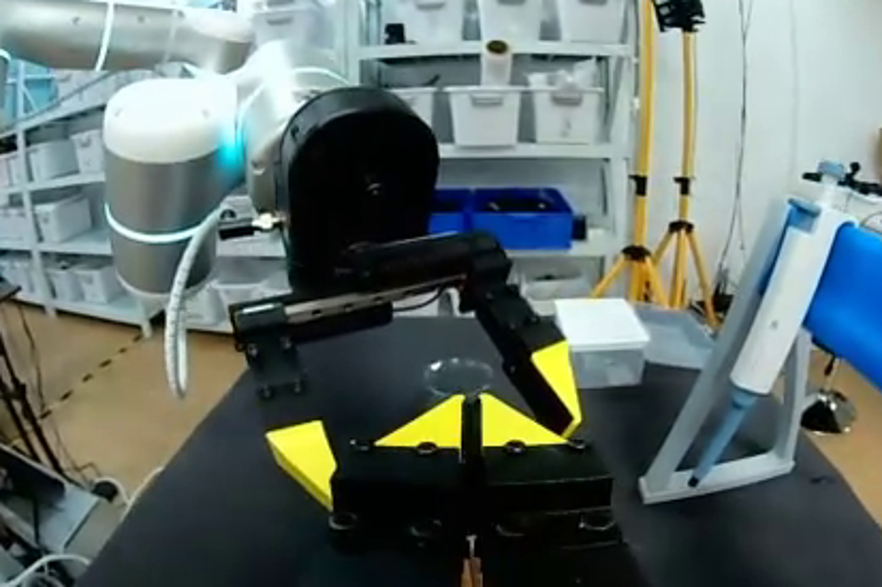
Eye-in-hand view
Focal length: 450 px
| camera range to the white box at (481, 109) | 1658 millimeters. |
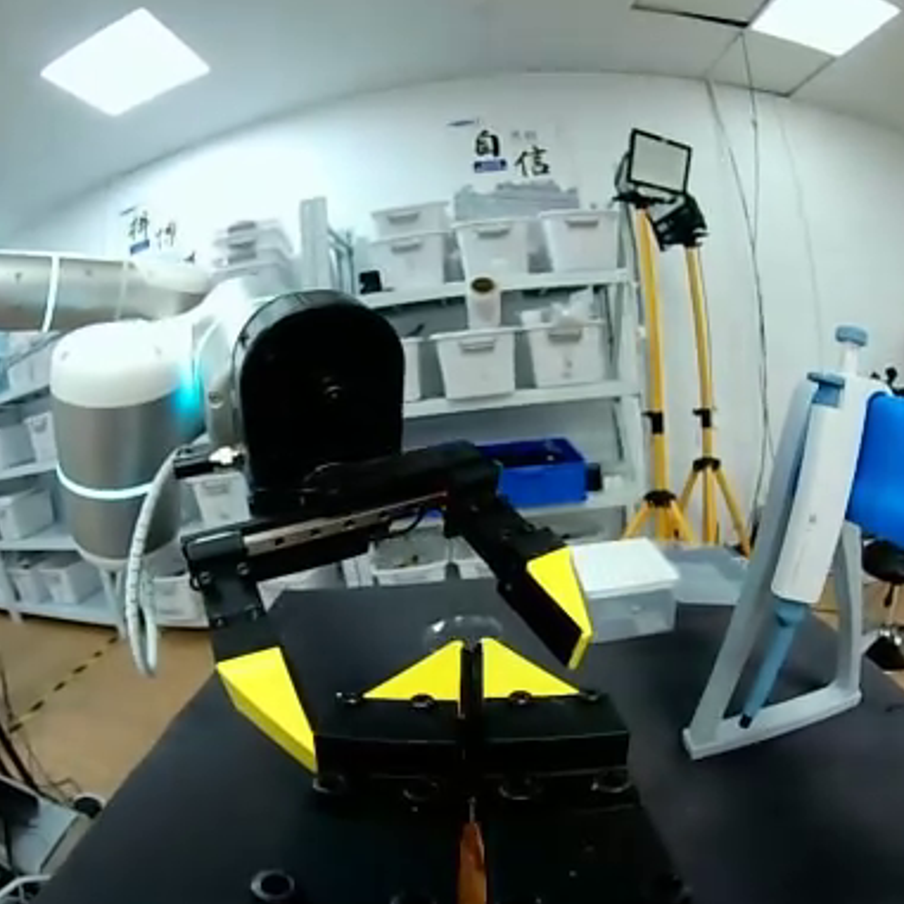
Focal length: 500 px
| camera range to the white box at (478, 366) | 1702 millimeters. |
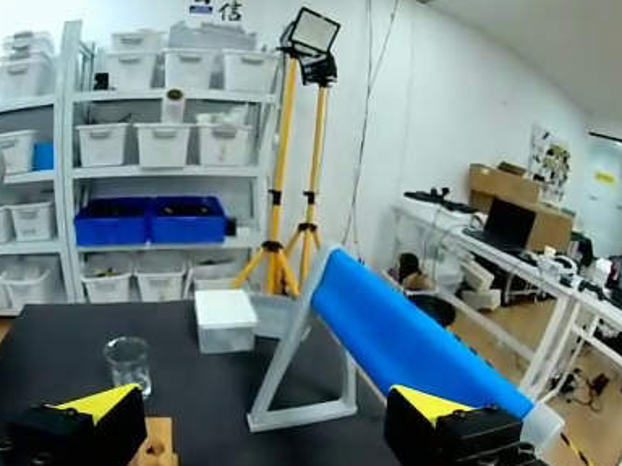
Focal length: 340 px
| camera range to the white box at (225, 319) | 601 millimeters. |
